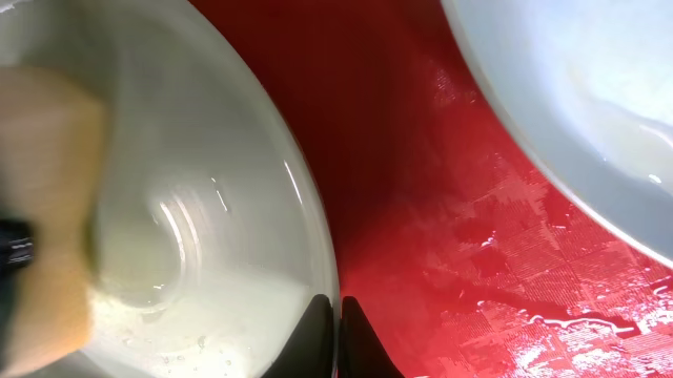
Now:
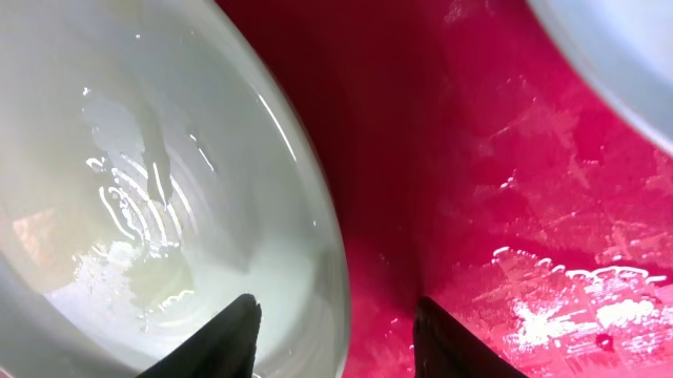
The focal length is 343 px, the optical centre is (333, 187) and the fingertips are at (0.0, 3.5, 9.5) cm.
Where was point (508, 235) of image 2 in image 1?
[490, 288]
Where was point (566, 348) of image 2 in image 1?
out of view
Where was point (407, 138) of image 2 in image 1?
[400, 198]
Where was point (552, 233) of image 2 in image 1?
[529, 287]
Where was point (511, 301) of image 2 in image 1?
[495, 348]
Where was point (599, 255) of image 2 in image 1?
[571, 308]
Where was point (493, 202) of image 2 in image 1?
[476, 258]
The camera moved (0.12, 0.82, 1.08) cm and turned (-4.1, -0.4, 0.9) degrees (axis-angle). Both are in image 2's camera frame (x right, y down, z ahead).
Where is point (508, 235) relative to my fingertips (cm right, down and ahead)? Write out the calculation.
Match in image 1: (490, 288)
Lens distortion: small
With the camera's turn undone = (490, 288) rotated by (4.1, 0.4, -0.9) degrees = (491, 260)
Parallax in y = 260 - 235 = 25 px
Pixels from centre = 260 - 187 = 73 px
Depth = (focal length * move down - pixels from centre * move ahead) / parallax = (343 * 0.82 - 73 * 1.08) / 25 = (281.26 - 78.84) / 25 = 202.42 / 25 = 8.1 cm
Right of the camera = (x - centre x) * depth / focal length = (508 - 333) * 8.1 / 343 = 4.1 cm
Down from the camera = (y - centre y) * depth / focal length = (235 - 187) * 8.1 / 343 = 1.1 cm
Offset = (right, down, depth) - fingertips = (4.1, 1.1, 8.1) - (0.0, 3.5, 9.5) = (4.1, -2.4, -1.4) cm
Between the fingers? no
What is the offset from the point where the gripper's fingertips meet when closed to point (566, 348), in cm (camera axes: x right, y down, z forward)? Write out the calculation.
Match in image 1: out of view, so can't triangulate
Depth by eye ≈ 8.9 cm
Right of the camera = (x - centre x) * depth / focal length = (566 - 333) * 8.9 / 343 = 6.0 cm
Down from the camera = (y - centre y) * depth / focal length = (348 - 187) * 8.9 / 343 = 4.2 cm
Offset = (right, down, depth) - fingertips = (6.0, 4.2, 8.9) - (0.0, 3.5, 9.5) = (6.0, 0.7, -0.6) cm
Between the fingers? no
